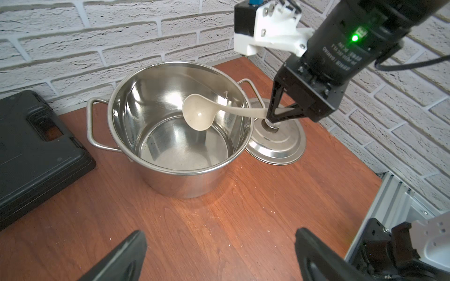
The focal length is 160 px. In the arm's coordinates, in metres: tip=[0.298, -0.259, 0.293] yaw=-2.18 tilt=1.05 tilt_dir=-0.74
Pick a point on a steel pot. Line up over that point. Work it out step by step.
Steel pot: at (182, 181)
Where the gripper would land: (193, 246)
Gap right in the picture ≈ -0.032 m
Gap up in the picture ≈ 0.088 m
Picture right, in the arm's axes = (cos(yaw), sin(yaw)) = (cos(-2.18), sin(-2.18)) = (-0.572, -0.820)
Picture up, in the arm's axes = (-sin(yaw), cos(yaw)) = (0.820, -0.572)
Move = gap right × picture right + gap up × picture up = -0.032 × (-0.572, -0.820) + 0.088 × (0.820, -0.572) = (0.090, -0.024) m
Goal = tip + move = (0.298, -0.259) + (0.090, -0.024) = (0.388, -0.283) m
Length of the move = √(0.090² + (-0.024)²) = 0.093 m
Lined up already (within 0.02 m)? 0.093 ≥ 0.02, so no
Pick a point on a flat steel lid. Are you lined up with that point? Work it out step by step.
Flat steel lid: at (279, 148)
Where the gripper would land: (193, 246)
Gap right in the picture ≈ 0.243 m
Gap up in the picture ≈ 0.239 m
Picture right, in the arm's axes = (cos(yaw), sin(yaw)) = (cos(-2.18), sin(-2.18)) = (-0.572, -0.820)
Picture up, in the arm's axes = (-sin(yaw), cos(yaw)) = (0.820, -0.572)
Move = gap right × picture right + gap up × picture up = 0.243 × (-0.572, -0.820) + 0.239 × (0.820, -0.572) = (0.057, -0.336) m
Goal = tip + move = (0.298, -0.259) + (0.057, -0.336) = (0.355, -0.595) m
Length of the move = √(0.057² + (-0.336)²) = 0.341 m
Lined up (within 0.02 m)? 0.341 ≥ 0.02, so no
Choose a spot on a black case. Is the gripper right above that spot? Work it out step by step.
Black case: at (36, 146)
Where the gripper would land: (193, 246)
Gap right in the picture ≈ -0.321 m
Gap up in the picture ≈ 0.158 m
Picture right, in the arm's axes = (cos(yaw), sin(yaw)) = (cos(-2.18), sin(-2.18)) = (-0.572, -0.820)
Picture up, in the arm's axes = (-sin(yaw), cos(yaw)) = (0.820, -0.572)
Move = gap right × picture right + gap up × picture up = -0.321 × (-0.572, -0.820) + 0.158 × (0.820, -0.572) = (0.313, 0.173) m
Goal = tip + move = (0.298, -0.259) + (0.313, 0.173) = (0.611, -0.086) m
Length of the move = √(0.313² + 0.173²) = 0.358 m
Lined up (within 0.02 m)? 0.358 ≥ 0.02, so no
